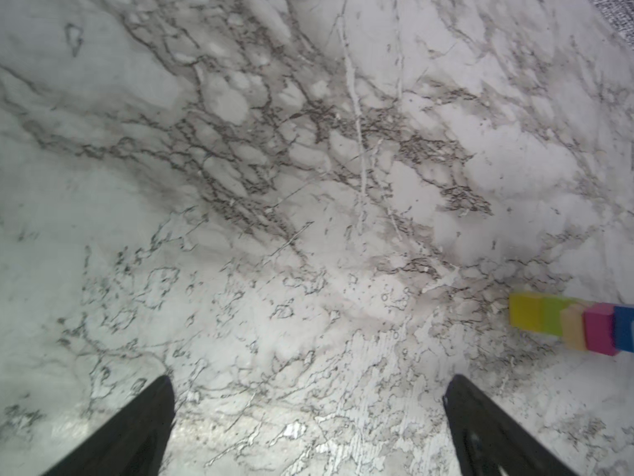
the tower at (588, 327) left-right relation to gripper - Right.
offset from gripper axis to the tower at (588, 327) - Right: 22 cm, down: 7 cm.
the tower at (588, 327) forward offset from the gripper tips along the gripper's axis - 10 cm.
